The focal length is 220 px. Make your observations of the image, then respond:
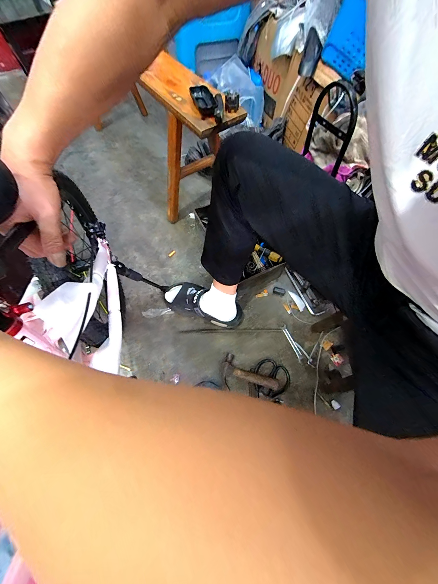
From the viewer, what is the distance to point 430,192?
17.8 cm

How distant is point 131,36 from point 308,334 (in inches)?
30.43

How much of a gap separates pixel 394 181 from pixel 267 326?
61.2cm

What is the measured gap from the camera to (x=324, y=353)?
0.718 metres

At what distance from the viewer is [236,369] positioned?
67.6 centimetres

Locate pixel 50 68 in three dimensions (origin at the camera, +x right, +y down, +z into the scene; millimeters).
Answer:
(-175, -231, 223)

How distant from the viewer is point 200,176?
103.1 centimetres

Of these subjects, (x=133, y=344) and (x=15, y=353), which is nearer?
(x=15, y=353)

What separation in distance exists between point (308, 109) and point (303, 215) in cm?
63.8

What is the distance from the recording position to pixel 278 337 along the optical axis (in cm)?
73.5

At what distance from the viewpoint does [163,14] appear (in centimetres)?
22.4

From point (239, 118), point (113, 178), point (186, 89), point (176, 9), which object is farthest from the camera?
point (113, 178)

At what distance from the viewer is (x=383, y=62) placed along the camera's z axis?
0.500ft

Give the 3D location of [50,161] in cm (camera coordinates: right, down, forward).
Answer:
(-20.9, -16.1, 26.7)

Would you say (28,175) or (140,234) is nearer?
(28,175)

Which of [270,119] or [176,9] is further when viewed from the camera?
[270,119]

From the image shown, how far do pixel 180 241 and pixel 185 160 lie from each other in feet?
1.499

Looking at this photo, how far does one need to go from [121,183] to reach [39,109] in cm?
89.6

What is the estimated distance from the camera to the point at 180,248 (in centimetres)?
88.0

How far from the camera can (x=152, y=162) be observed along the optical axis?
110.6 centimetres

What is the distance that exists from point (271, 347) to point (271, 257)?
1.017ft

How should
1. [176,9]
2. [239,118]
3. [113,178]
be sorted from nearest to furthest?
[176,9], [239,118], [113,178]

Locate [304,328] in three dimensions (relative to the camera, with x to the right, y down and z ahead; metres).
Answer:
(0.299, 0.127, 0.752)
